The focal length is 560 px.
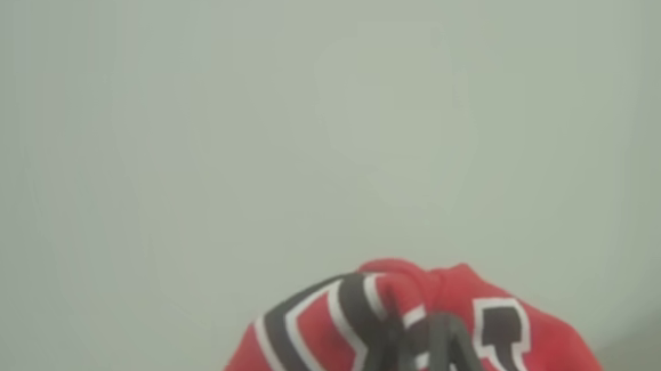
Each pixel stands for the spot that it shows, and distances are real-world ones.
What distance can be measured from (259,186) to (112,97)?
0.150m

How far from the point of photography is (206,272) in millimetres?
583

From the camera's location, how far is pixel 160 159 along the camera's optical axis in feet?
1.847

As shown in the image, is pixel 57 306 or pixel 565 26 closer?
pixel 57 306

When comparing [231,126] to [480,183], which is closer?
[231,126]

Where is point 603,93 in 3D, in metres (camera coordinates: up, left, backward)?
(0.136, -0.389, -0.774)

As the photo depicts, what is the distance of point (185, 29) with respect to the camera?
0.563 m

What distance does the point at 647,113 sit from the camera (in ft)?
2.671

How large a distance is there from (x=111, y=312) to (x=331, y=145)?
0.899ft

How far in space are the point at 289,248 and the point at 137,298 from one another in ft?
0.511

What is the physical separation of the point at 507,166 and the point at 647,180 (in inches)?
11.68

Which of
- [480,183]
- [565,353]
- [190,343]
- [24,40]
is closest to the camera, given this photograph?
[565,353]

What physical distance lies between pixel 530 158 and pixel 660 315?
434mm

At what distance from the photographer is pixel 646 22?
30.98 inches

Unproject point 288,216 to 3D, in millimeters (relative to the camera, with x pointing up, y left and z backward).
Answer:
(-34, 42, -613)

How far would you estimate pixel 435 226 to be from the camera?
685mm

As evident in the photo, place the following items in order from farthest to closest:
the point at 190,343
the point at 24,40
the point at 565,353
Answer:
the point at 190,343, the point at 24,40, the point at 565,353

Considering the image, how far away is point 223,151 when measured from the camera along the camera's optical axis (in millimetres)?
584

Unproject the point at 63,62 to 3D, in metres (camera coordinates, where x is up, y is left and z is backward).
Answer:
(0.099, 0.218, -0.530)

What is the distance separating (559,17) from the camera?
2.386ft

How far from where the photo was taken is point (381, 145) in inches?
25.53

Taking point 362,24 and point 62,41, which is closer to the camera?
point 62,41

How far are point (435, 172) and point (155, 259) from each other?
1.071 ft
